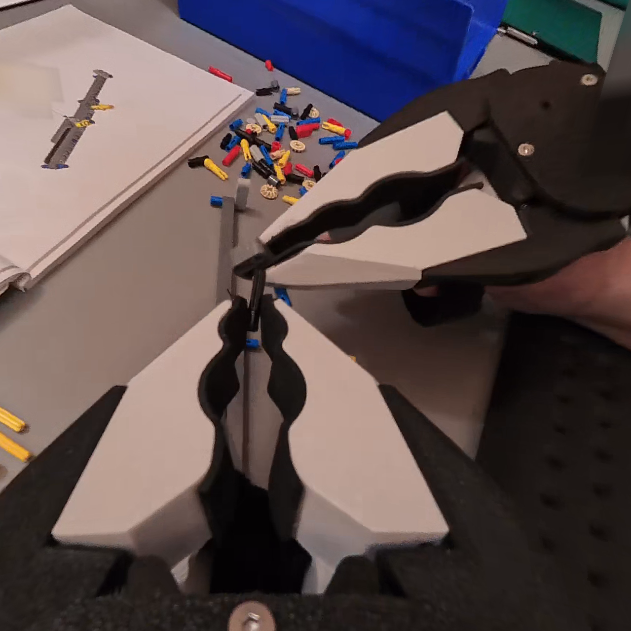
### Give me the depth of point (422, 182). Reply in plain English.
About 6.9in.

### Measured from the camera, is the long grey beam at pixel (227, 232) farther than point (104, 100)? Yes or no?
No

### Which of point (71, 253) or point (308, 18) is the shorter distance from the camera? Reply in plain English.
Point (71, 253), by the look of it.

### closest to cam between point (117, 524) and the grey worktop at pixel (102, 319)? Reply in plain English.
Point (117, 524) is closer.

### Point (526, 39) vs point (172, 295): is the first one farther from the camera? Yes or no?
Yes

### Measure the long grey beam at pixel (227, 232) to the grey worktop at pixel (102, 319), straight line. Reply in plain English.
They're about 3.8in apart.

### How far apart are point (104, 100) and point (117, 524) in real space, point to point? Reply in plain English.
~13.2in

### Checking: how far is point (526, 39) from point (422, 182)? Reply in plain English.
26.9in

